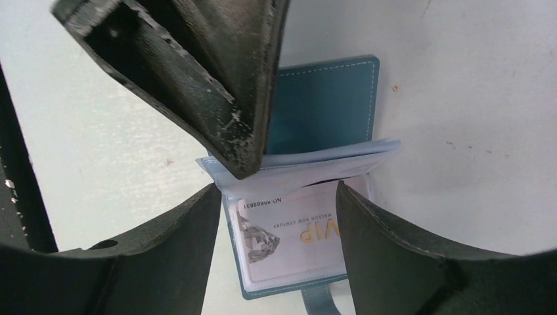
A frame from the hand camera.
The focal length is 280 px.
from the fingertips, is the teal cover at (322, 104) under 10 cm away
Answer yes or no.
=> yes
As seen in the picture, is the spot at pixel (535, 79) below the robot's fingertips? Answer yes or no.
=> no
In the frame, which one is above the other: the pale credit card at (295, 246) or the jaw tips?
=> the jaw tips
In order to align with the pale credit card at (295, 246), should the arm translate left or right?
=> right
